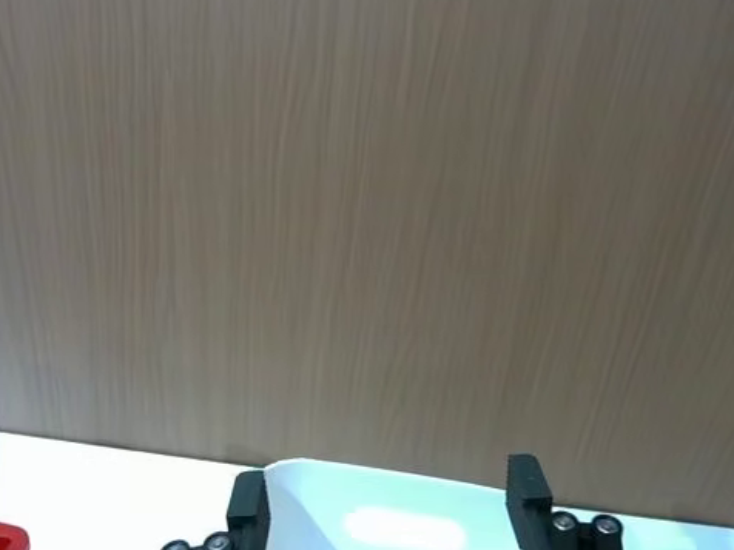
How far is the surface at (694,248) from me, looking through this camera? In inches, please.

17.0 inches

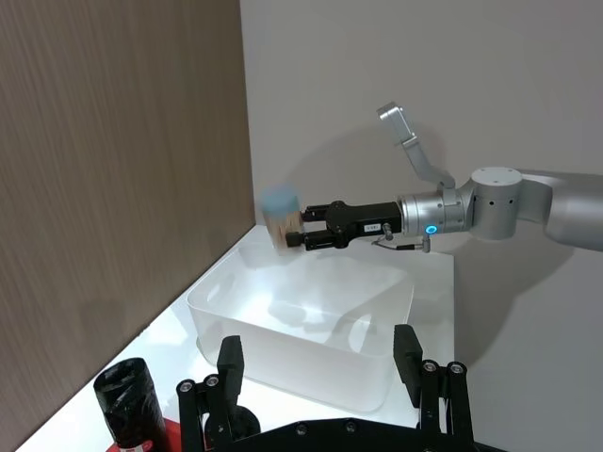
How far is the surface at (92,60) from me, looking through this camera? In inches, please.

18.6 inches

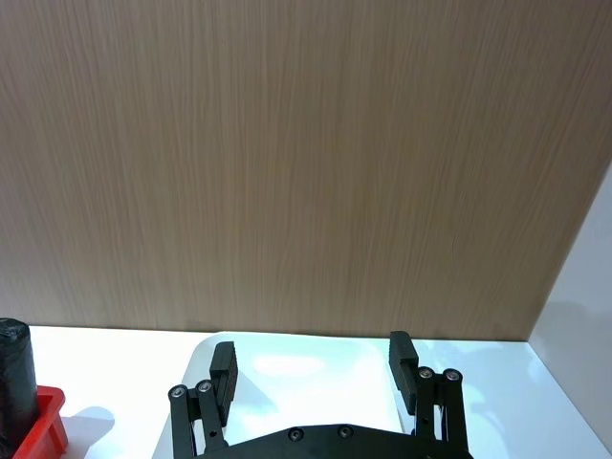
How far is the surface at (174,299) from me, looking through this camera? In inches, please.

20.9 inches

